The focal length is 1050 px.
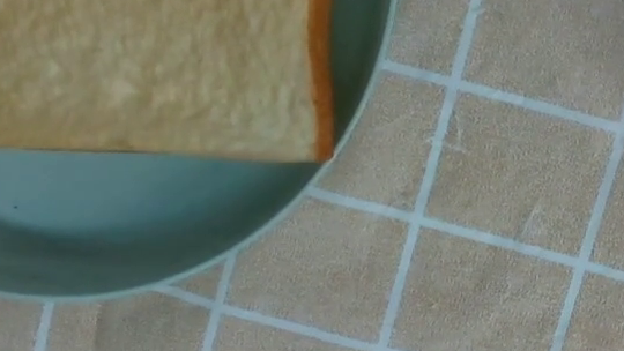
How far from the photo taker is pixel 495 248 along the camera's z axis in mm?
294

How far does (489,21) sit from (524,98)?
0.92 inches

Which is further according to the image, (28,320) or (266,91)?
(28,320)

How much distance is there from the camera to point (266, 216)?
0.947 ft

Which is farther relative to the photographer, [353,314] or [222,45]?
[353,314]

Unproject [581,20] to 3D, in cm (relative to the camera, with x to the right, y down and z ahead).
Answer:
(7.4, -4.3, 28.4)

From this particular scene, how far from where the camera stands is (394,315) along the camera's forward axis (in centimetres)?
30.1

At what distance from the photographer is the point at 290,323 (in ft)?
1.00

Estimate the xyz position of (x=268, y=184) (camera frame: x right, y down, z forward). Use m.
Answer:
(-0.012, 0.002, 0.295)

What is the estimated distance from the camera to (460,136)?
0.29 metres

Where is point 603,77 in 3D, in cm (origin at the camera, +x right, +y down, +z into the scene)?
(8.0, -2.7, 28.4)

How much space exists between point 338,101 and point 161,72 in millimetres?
47

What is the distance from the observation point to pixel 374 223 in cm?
29.9

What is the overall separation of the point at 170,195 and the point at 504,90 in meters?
0.10

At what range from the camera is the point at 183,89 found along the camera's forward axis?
27.0 centimetres

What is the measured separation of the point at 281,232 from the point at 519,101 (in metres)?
0.08

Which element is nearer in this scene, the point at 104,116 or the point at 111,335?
the point at 104,116

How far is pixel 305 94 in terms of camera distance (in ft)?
0.87

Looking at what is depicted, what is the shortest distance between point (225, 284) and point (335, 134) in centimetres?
6.0

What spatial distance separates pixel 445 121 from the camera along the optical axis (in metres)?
0.29

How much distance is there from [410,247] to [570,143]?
54 millimetres
